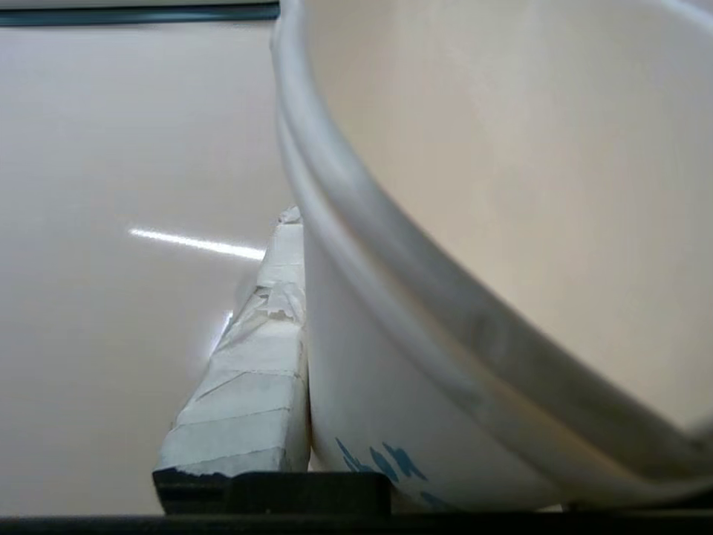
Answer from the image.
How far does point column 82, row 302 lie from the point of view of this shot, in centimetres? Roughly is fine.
25 cm.
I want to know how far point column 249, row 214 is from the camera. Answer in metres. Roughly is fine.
0.24 m.
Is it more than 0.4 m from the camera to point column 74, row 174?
No.
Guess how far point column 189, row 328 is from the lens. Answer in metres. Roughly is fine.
0.23 m.
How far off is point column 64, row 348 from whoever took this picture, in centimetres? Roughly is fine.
24 cm.
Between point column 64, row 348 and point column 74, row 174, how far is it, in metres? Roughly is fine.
0.10 m.
